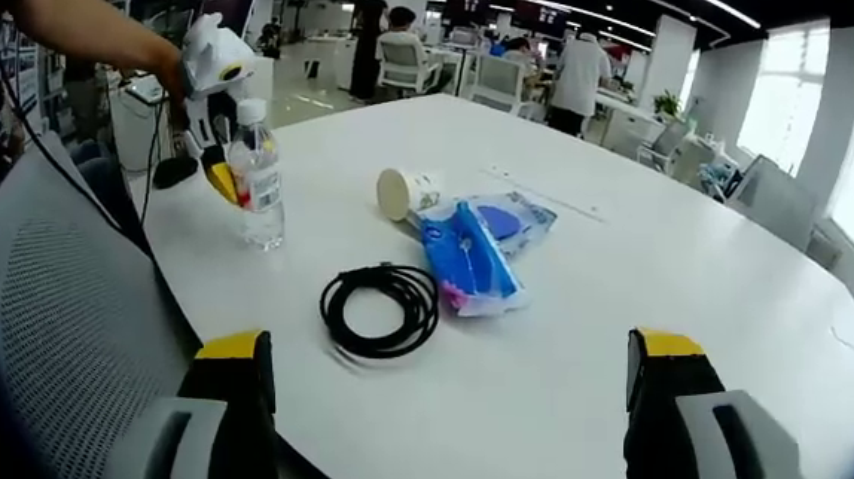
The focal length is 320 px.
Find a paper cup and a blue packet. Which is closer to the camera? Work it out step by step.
Paper cup: pixel (402, 194), depth ≈ 41.7 cm
Blue packet: pixel (467, 253), depth ≈ 35.3 cm
Depths: 35.3 < 41.7
Closer: blue packet
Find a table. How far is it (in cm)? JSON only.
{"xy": [680, 296], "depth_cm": 38.1}
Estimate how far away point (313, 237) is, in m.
0.38
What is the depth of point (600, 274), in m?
0.41
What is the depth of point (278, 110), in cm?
315.4
